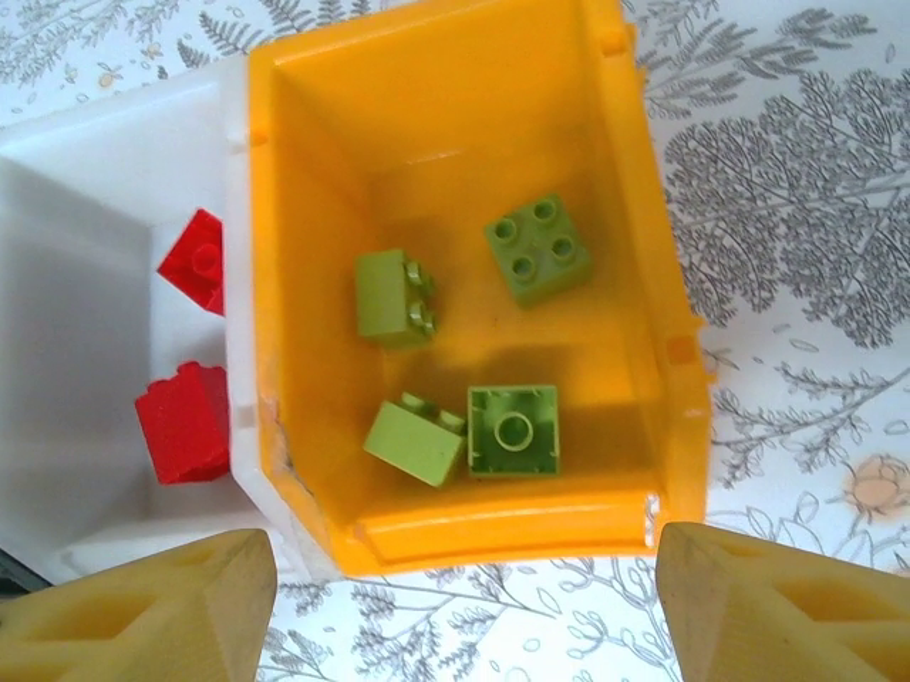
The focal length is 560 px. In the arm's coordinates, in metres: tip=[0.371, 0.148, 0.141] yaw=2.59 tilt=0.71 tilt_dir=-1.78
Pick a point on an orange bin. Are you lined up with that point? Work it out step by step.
Orange bin: at (427, 100)
Going straight down, the gripper lands at: (535, 512)
Gap right in the picture ≈ -0.032 m
Gap up in the picture ≈ 0.146 m
Picture right, in the arm's axes = (cos(yaw), sin(yaw)) = (cos(2.59), sin(2.59)) = (-0.852, 0.524)
Picture up, in the arm's axes = (-sin(yaw), cos(yaw)) = (-0.524, -0.852)
Move = gap right × picture right + gap up × picture up = -0.032 × (-0.852, 0.524) + 0.146 × (-0.524, -0.852) = (-0.049, -0.141) m
Target = tip + move = (0.371, 0.148) + (-0.049, -0.141) = (0.322, 0.007) m
Length of the move = √((-0.049)² + (-0.141)²) = 0.149 m
Lined up (within 0.02 m)? 0.149 ≥ 0.02, so no
